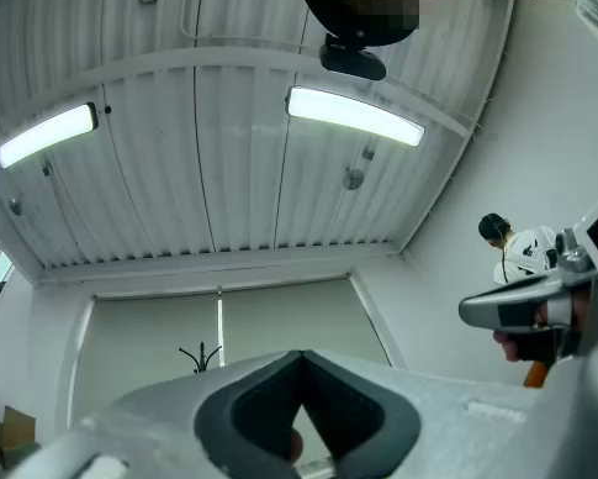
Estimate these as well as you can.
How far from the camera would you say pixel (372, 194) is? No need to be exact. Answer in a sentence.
In camera coordinates, pixel (372, 194) has a depth of 2.1 m.
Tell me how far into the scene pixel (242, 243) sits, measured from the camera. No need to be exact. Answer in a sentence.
Pixel (242, 243) has a depth from the camera of 2.1 m.
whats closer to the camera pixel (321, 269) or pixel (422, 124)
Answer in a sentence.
Of the two, pixel (321, 269) and pixel (422, 124), the one nearest the camera is pixel (422, 124).
